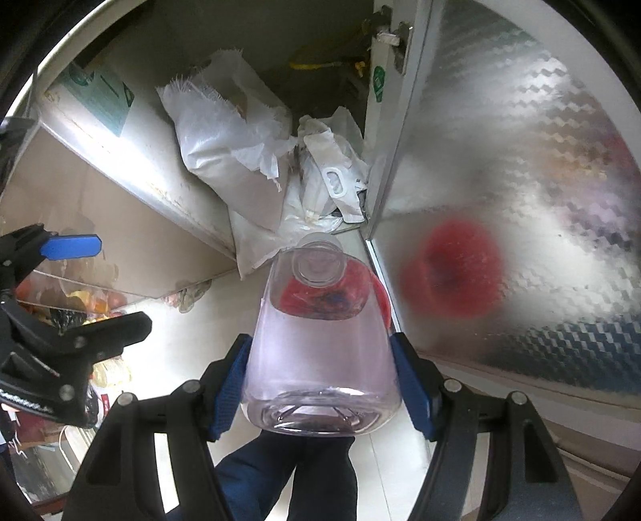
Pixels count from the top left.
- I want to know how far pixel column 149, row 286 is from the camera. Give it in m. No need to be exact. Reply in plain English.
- The photo places pixel column 149, row 286 at a depth of 0.60 metres.
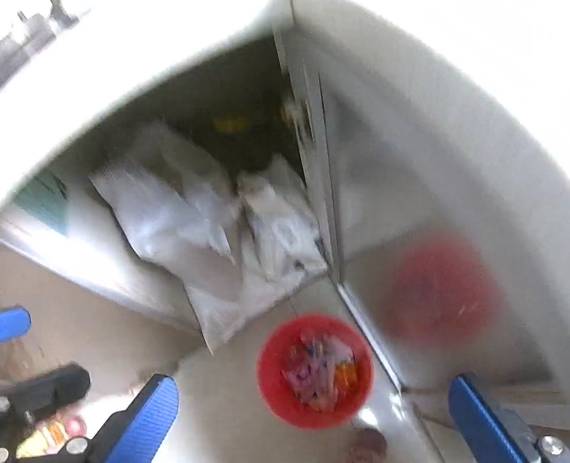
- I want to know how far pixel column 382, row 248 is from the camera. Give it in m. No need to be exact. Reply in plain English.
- The photo places pixel column 382, row 248 at a depth of 0.34 metres.
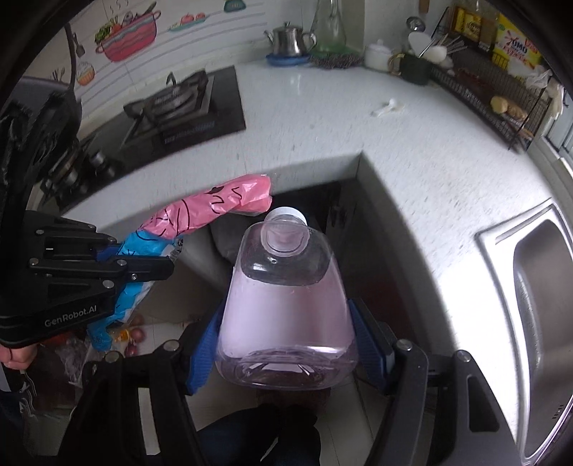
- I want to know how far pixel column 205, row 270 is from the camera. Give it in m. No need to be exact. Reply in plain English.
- The photo places pixel column 205, row 270 at a depth of 0.54 metres.
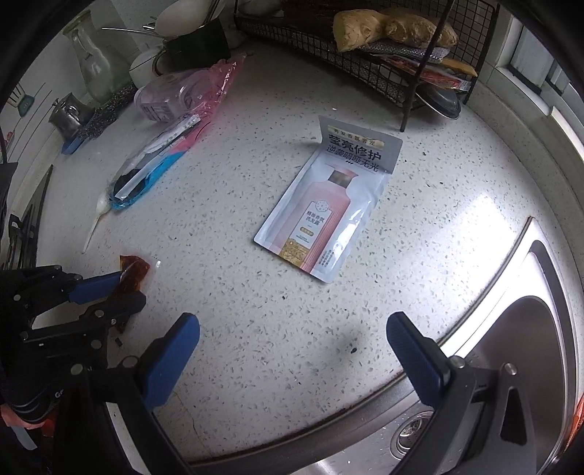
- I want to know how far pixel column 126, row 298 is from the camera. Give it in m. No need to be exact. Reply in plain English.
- The photo places pixel column 126, row 298 at a depth of 0.13 metres.
